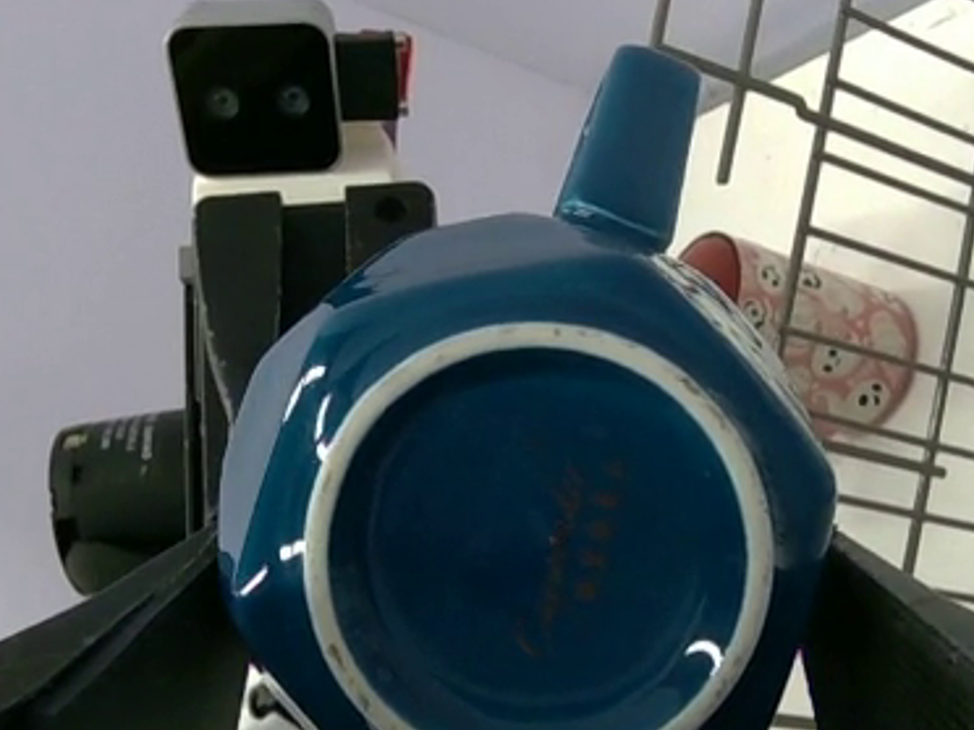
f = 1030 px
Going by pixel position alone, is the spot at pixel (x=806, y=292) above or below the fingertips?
above

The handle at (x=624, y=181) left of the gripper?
no

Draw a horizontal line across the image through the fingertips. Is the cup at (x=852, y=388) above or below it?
above

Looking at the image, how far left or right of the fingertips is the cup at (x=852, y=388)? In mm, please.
right: 170 mm

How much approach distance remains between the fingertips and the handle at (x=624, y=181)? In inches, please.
about 1.0 in

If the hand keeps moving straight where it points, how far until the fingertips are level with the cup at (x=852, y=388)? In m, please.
about 0.262 m

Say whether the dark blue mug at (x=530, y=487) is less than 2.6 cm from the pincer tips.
no

